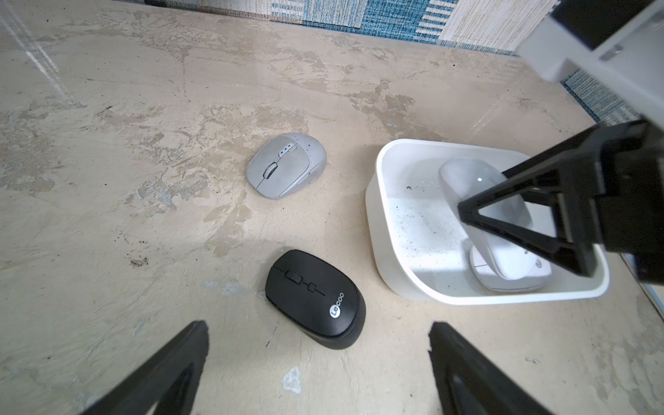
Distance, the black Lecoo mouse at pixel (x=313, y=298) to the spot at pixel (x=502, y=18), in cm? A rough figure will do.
72 centimetres.
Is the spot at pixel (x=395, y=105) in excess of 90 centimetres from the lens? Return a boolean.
False
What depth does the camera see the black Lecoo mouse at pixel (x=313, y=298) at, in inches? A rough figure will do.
8 inches.
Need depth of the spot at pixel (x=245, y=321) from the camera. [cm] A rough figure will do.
20 centimetres.
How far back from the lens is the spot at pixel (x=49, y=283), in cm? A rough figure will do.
19 centimetres.
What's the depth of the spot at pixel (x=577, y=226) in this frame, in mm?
124 millimetres.
